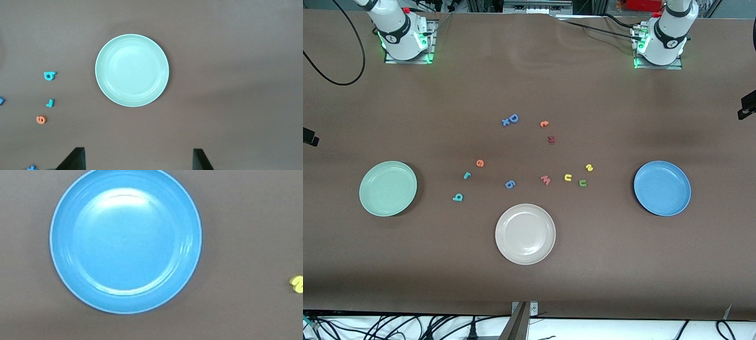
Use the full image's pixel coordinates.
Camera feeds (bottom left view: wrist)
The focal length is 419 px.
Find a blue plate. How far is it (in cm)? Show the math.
Pixel: (126, 238)
Edge pixels: (58, 271), (195, 203)
Span in the image = √((195 - 58)² + (271 - 203)²) = 153 px
Physical span ≈ 19.8 cm
Depth = focal length × physical span / span in the image = 419 × 19.8 / 153 = 54.2 cm
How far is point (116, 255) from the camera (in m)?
0.563
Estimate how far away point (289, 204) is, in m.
0.572
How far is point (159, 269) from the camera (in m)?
0.568
